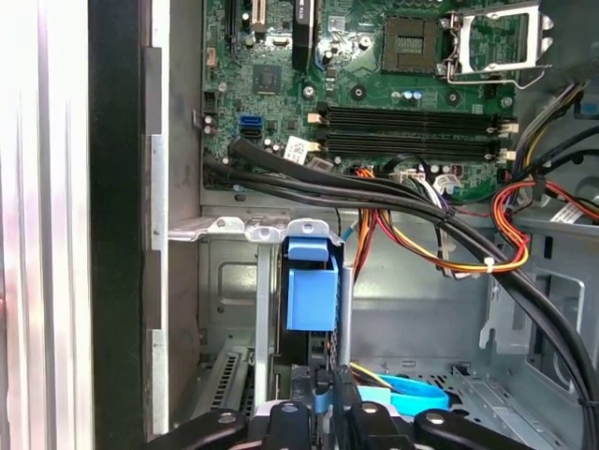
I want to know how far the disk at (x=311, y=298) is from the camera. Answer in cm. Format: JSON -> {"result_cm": 15.9}
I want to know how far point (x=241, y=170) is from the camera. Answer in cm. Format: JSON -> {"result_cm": 23.9}
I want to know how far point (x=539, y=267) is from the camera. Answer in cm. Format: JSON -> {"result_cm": 25.9}
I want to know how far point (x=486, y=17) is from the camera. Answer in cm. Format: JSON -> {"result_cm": 28.0}
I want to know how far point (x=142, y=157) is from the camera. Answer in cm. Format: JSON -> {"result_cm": 13.6}
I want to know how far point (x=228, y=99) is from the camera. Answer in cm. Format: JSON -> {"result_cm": 28.5}
